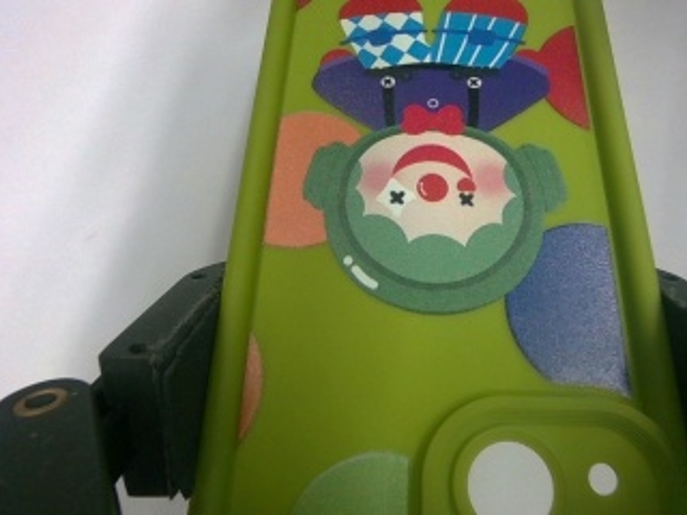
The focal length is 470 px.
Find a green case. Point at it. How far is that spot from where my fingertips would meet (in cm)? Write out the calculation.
Where the fingertips would meet: pixel (423, 288), depth ≈ 11.4 cm
Green case: pixel (443, 380), depth ≈ 7.0 cm
Ahead = object depth − fingertip depth = 7.0 − 11.4 = -4.4 cm
Right of the fingertips ≈ -0.1 cm
Down from the fingertips ≈ 1.1 cm
Straight-line distance = √(ahead² + right² + down²) = √((-4.4)² + (-0.1)² + 1.1²) = 4.5 cm
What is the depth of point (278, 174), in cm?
8.2
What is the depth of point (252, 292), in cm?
7.4
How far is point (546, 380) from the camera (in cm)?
7.0
